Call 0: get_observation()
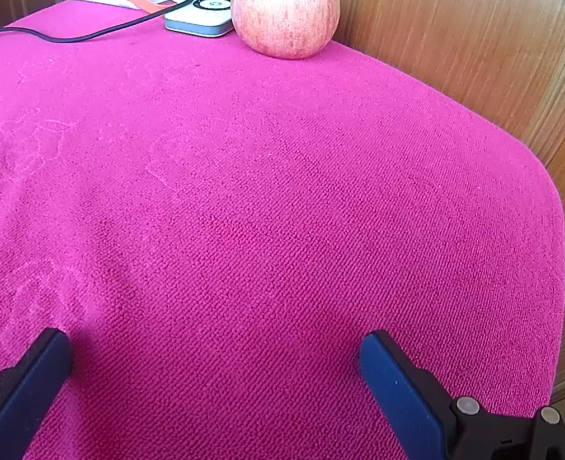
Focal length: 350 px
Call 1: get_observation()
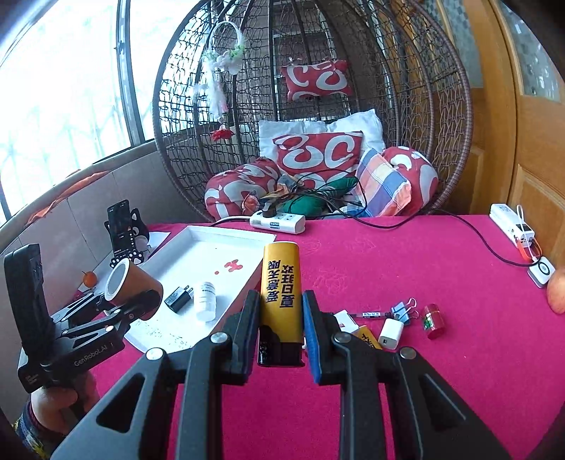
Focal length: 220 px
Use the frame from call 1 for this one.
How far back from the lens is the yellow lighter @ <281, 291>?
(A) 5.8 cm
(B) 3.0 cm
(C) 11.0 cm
(C) 11.0 cm
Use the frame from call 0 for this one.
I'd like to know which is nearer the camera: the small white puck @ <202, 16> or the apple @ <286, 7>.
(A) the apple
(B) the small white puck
(A) the apple
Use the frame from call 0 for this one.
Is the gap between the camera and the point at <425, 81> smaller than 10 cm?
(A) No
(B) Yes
(A) No
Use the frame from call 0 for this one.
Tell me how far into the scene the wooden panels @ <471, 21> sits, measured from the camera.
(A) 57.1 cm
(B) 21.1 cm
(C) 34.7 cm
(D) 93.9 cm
(B) 21.1 cm
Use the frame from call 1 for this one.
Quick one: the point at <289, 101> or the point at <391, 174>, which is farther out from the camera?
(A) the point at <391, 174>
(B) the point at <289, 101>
(B) the point at <289, 101>
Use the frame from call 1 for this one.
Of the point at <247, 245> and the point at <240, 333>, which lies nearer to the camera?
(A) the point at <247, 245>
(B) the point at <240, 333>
(B) the point at <240, 333>
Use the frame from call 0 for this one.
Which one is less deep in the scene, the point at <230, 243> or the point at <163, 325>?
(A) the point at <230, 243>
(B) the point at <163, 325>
(B) the point at <163, 325>
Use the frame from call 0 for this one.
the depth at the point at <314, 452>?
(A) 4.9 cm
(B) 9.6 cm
(B) 9.6 cm
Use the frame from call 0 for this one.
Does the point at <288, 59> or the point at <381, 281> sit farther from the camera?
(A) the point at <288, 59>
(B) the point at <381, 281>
(A) the point at <288, 59>
